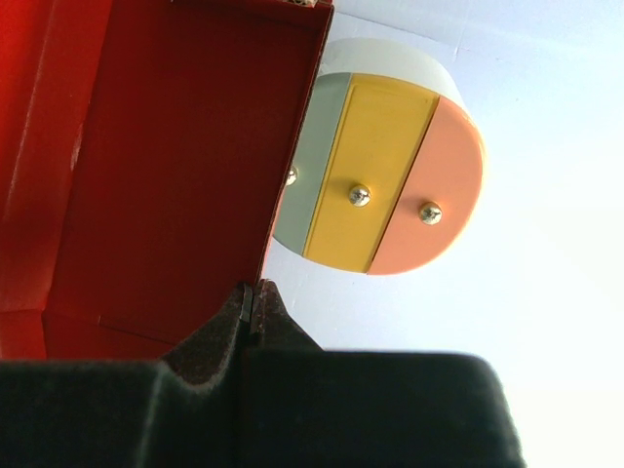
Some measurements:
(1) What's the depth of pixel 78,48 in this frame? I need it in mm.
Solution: ~135 mm
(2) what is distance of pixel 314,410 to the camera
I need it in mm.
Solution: ~31 mm
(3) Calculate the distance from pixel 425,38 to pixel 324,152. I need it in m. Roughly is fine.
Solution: ~0.32 m
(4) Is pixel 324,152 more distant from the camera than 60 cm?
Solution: no
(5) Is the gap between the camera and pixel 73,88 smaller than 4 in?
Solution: no
